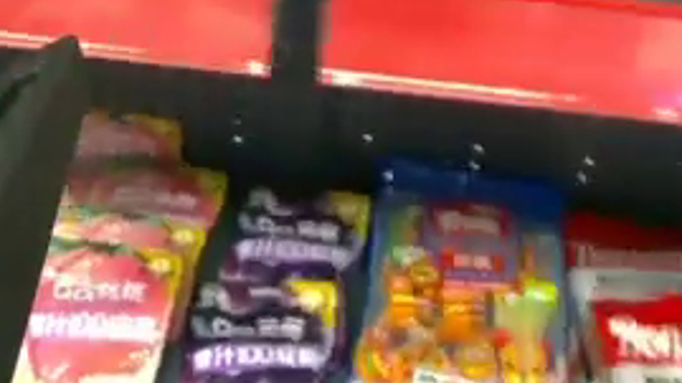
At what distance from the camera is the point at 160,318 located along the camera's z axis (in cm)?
59.6

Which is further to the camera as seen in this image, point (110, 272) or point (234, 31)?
point (110, 272)

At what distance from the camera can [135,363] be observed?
1.902ft

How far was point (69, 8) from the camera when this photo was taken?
27.4 centimetres

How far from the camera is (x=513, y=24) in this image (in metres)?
0.267

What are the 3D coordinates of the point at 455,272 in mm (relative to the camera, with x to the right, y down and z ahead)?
(87, 60, 638)

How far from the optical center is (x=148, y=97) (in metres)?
0.710

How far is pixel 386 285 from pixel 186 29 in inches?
15.18

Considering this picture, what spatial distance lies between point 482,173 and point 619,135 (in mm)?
122

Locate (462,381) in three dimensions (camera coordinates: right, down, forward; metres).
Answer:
(0.084, 0.129, 0.588)

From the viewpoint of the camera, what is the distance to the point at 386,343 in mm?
601

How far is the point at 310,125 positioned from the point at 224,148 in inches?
3.12

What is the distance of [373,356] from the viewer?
595 millimetres

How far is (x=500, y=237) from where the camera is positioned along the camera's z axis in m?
0.666

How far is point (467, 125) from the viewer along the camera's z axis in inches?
27.96

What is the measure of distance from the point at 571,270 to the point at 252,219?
0.849 feet

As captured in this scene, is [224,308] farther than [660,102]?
Yes

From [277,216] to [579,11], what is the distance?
1.461ft

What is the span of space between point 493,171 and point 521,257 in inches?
3.70

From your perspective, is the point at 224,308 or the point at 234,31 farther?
the point at 224,308

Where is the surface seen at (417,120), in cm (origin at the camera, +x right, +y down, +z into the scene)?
(6.6, -6.2, 71.0)
